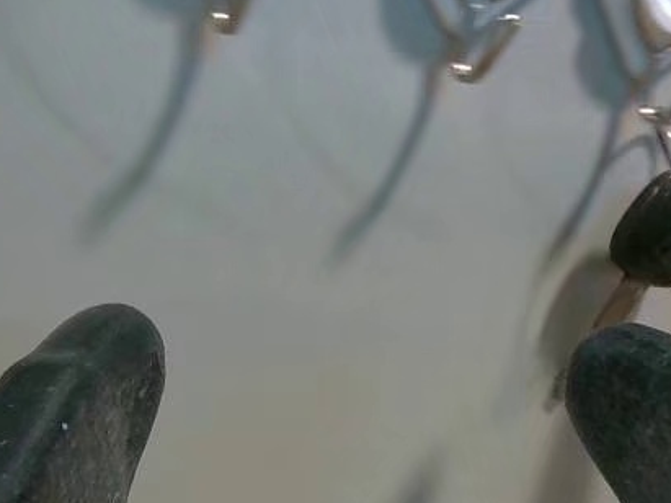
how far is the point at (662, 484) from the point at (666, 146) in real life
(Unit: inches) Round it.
6 in

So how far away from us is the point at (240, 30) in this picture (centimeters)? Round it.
15 cm

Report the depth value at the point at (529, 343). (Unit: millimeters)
206 mm

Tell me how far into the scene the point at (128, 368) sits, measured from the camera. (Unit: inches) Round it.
3 in

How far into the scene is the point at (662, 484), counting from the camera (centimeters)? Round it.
8 cm

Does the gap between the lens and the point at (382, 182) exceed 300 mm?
No

